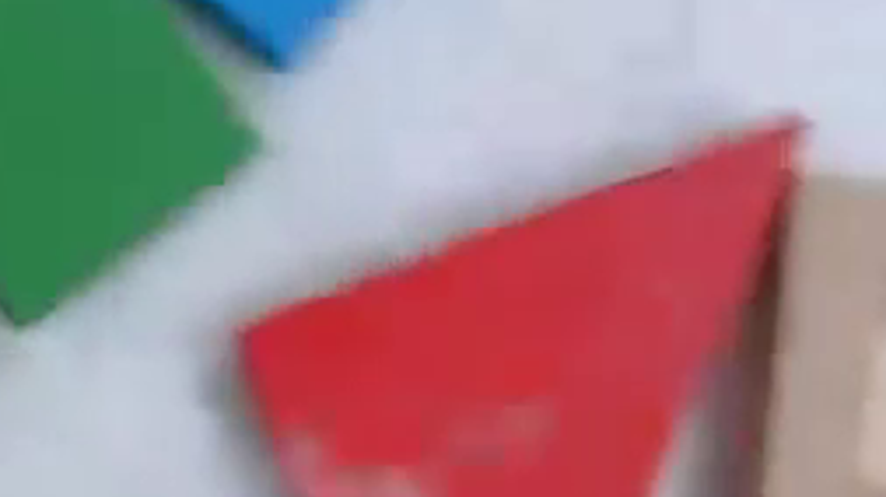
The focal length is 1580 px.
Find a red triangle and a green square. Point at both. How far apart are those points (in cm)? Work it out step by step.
Red triangle: at (506, 428), depth ~ 17.3 cm
Green square: at (43, 103), depth ~ 17.1 cm
Gap in the image plane ~ 6.2 cm
Depth gap = 17.3 - 17.1 = 0.2 cm
Total distance = sqrt(gap in the image plane**2 + depth gap**2) = sqrt(6.2**2 + 0.2**2) = 6.2 cm
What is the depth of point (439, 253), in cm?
17.3
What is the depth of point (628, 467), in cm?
17.3
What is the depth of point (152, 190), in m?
0.172
